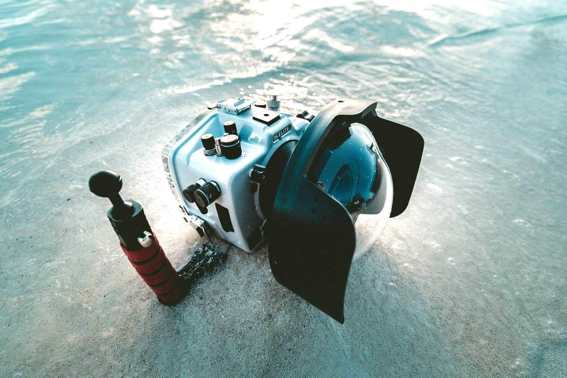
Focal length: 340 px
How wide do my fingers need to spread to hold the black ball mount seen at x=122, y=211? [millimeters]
32

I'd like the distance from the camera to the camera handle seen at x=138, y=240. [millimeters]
335

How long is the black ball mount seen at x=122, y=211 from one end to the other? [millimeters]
85

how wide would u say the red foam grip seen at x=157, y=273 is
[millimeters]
36

